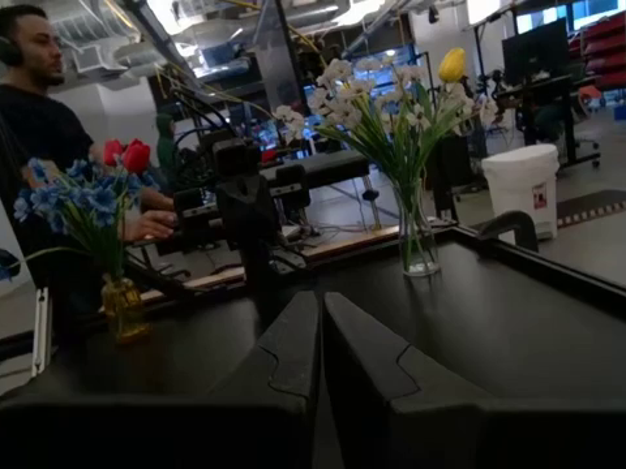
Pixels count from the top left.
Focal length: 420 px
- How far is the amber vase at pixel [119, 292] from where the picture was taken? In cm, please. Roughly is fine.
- ~68 cm.
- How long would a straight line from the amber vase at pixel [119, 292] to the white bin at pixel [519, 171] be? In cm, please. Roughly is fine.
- ~265 cm.
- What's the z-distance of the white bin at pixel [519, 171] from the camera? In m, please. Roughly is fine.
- ~2.61 m.
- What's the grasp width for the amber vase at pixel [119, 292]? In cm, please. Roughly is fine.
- ~6 cm.
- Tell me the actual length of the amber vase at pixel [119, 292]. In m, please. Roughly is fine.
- ~0.10 m.
